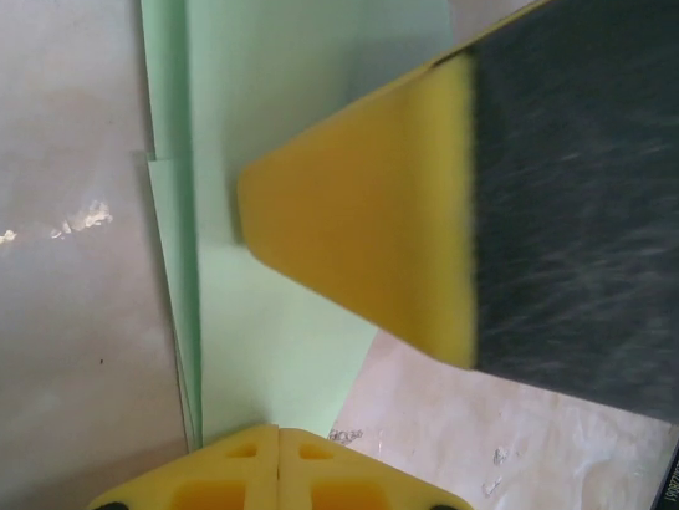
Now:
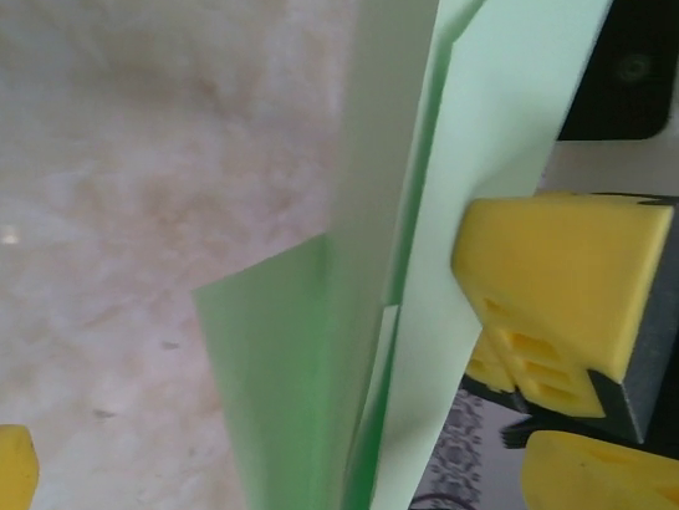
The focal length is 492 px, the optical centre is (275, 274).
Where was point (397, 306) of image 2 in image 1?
moved
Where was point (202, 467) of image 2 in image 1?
[511, 477]
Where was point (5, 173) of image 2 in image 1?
out of view
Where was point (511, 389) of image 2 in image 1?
moved
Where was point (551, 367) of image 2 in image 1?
moved
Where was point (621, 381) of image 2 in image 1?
moved
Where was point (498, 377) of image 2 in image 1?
moved
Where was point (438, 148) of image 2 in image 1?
moved
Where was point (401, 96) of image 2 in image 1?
moved
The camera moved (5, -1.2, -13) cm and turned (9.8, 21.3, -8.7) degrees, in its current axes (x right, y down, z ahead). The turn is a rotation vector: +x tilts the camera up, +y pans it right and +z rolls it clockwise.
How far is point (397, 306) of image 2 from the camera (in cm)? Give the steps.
Match in image 1: it moved, so can't triangulate
Depth by eye ≈ 8.0 cm
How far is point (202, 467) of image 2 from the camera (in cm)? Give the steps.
Match in image 1: (511, 477)
Lens distortion: small
Corrected for the turn = (511, 477) rotated by (-9.8, -21.3, 8.7) degrees = (285, 580)
Shift in y = 580 − 467 = 113 px
Pixels from centre = 580 − 274 = 306 px
Depth = (focal length × move down − pixels from centre × move ahead) ÷ shift = (492 × (-1.2) − 306 × (-13)) ÷ 113 = (-590.4 − (-3978)) ÷ 113 = 3387.6 ÷ 113 = 30.0 cm
